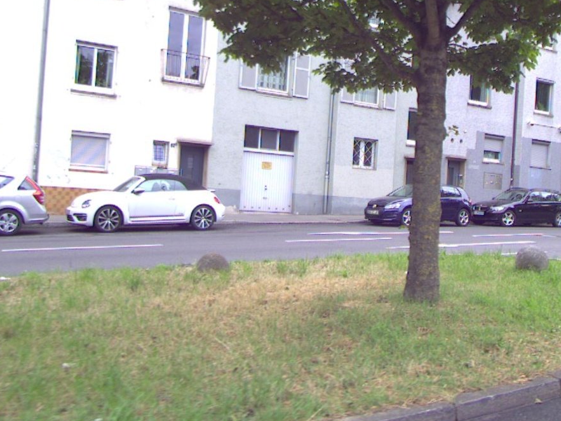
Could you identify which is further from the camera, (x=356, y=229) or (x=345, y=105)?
(x=345, y=105)

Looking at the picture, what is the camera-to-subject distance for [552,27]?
730cm

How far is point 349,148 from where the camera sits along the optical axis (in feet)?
78.7

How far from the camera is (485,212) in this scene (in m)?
23.2

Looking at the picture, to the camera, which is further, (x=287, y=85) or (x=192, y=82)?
(x=287, y=85)

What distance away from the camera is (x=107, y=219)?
15982 mm

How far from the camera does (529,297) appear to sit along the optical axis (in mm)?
6705

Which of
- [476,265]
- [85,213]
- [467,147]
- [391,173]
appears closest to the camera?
[476,265]

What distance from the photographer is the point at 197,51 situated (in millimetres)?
21388

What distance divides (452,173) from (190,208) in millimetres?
14541

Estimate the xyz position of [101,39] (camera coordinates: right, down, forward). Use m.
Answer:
(-5.56, -5.13, 19.39)

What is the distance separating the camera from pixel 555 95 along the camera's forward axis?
97.0ft

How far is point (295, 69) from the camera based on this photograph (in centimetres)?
2315

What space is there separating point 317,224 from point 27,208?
7892 mm

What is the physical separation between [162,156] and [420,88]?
51.1 ft

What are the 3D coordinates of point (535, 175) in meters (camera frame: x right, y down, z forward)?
(12.03, -1.59, 29.22)

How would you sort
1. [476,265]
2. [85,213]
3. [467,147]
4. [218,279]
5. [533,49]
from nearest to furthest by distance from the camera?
[218,279] < [533,49] < [476,265] < [85,213] < [467,147]

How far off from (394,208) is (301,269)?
40.2 feet

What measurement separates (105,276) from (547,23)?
608cm

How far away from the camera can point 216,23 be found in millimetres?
6989

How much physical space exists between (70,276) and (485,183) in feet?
78.1

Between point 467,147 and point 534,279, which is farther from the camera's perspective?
point 467,147

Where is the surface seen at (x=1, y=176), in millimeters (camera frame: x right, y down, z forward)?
(-6973, -834, 15772)
